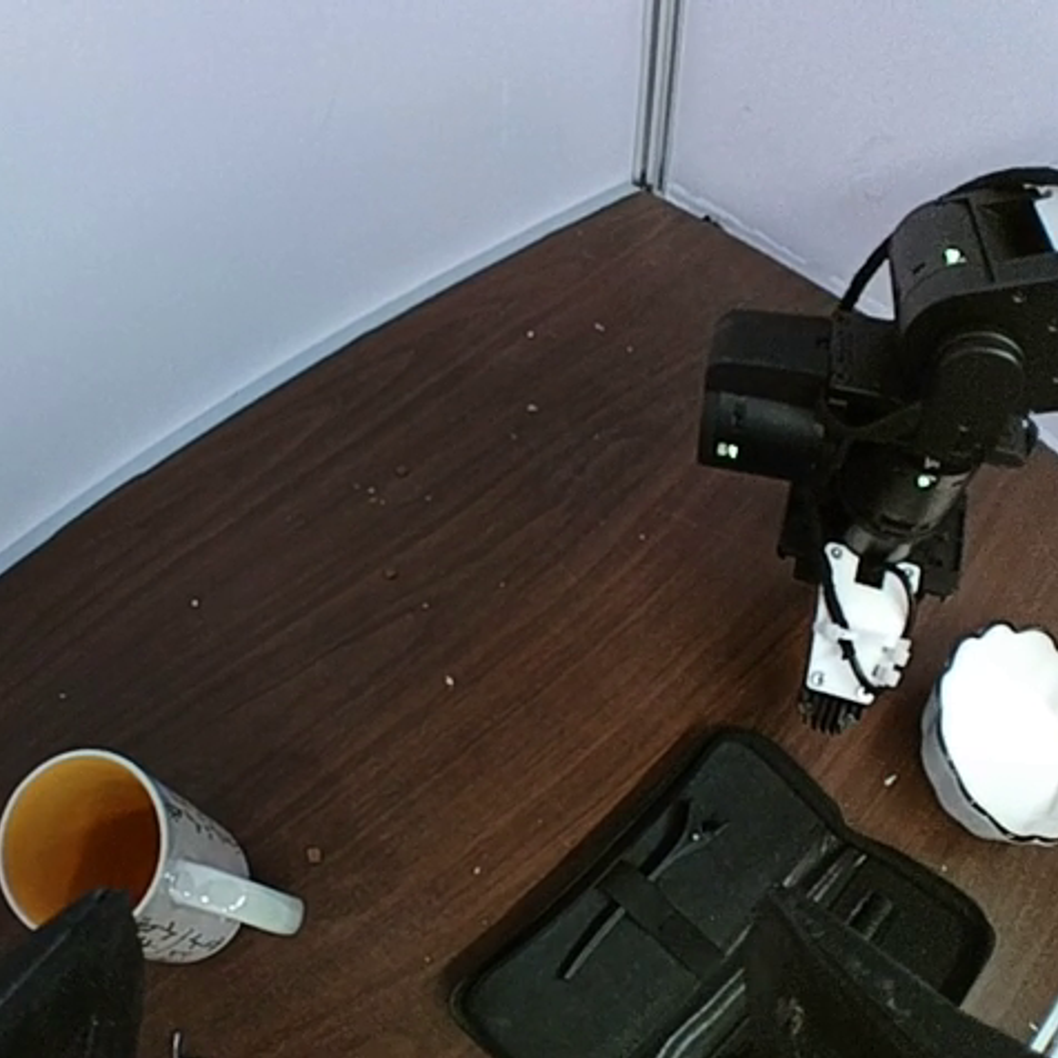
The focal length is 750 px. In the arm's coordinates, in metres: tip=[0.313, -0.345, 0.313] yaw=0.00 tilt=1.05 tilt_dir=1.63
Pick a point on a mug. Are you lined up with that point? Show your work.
Mug: pixel (90, 823)
Going straight down, the gripper lands at: (495, 1000)
Gap right in the picture ≈ -0.198 m
Gap up in the picture ≈ 0.071 m
Picture right, in the arm's axes = (cos(yaw), sin(yaw)) = (cos(0.00), sin(0.00)) = (1.000, 0.000)
Picture up, in the arm's axes = (-sin(yaw), cos(yaw)) = (0.000, 1.000)
Move = gap right · picture right + gap up · picture up = -0.198 · (1.000, 0.000) + 0.071 · (0.000, 1.000) = (-0.198, 0.071) m
New position = tip + move = (0.313, -0.345) + (-0.198, 0.071) = (0.115, -0.274) m
Distance to move = √((-0.198)² + 0.071²) = 0.210 m
Lined up (within 0.02 m)? 0.210 ≥ 0.02, so no
